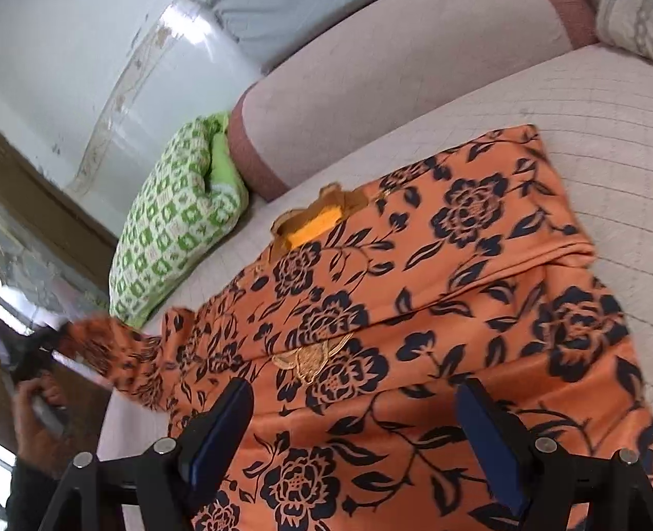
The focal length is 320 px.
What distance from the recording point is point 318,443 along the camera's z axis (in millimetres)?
192

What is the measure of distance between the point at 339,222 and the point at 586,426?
31.2 centimetres

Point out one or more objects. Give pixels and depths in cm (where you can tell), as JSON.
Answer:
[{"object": "padded headboard", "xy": [397, 66], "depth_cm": 43.2}, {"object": "lifted sleeve", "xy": [105, 343]}]

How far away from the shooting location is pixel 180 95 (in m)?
0.817

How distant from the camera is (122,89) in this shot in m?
0.784

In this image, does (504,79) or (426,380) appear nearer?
(426,380)

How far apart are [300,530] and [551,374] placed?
0.186 meters

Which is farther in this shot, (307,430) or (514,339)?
(307,430)

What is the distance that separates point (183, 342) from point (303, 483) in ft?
1.091

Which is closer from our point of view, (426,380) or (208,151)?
(426,380)

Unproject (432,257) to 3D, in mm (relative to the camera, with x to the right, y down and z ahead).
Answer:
(84, -7, 239)

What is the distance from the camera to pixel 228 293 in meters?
0.440

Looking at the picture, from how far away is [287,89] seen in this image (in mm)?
528

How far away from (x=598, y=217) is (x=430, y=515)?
0.230 m

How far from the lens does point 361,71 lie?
0.457m

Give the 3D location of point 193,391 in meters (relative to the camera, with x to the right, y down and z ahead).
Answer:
(-0.165, 0.149, 0.338)

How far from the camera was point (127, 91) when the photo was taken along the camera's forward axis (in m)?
0.798

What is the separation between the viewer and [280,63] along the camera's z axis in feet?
1.904
